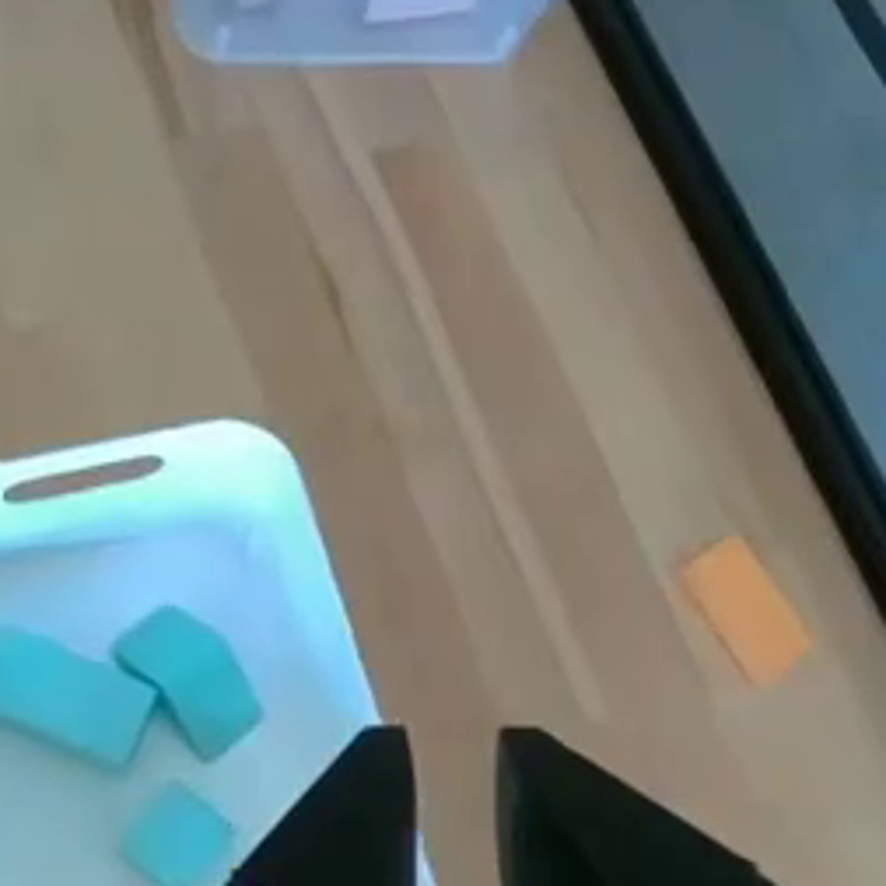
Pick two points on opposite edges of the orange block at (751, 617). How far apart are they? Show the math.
True span ≈ 6.5 cm
Edges: (704, 550), (789, 670)
Apparent span = √((789 − 704)² + (670 − 550)²) = 147 px
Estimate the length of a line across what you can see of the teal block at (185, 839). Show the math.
True span ≈ 3.2 cm
Edges: (151, 881), (212, 809)
Apparent span = √((212 − 151)² + (881 − 809)²) = 94 px
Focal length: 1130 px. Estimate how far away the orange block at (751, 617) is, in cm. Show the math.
Distance from the camera = focal length × true span ÷ apparent span = 1130 × 6.5 ÷ 147 = 50.0 cm
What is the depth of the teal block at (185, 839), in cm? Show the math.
Distance from the camera = focal length × true span ÷ apparent span = 1130 × 3.2 ÷ 94 = 38.5 cm
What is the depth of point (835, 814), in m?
0.491
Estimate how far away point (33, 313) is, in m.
0.488
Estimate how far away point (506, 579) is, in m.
0.493
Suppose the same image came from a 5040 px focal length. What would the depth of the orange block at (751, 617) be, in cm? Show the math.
Distance from the camera = focal length × true span ÷ apparent span = 5040 × 6.5 ÷ 147 = 222.9 cm
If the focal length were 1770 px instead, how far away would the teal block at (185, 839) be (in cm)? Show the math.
Distance from the camera = focal length × true span ÷ apparent span = 1770 × 3.2 ÷ 94 = 60.3 cm
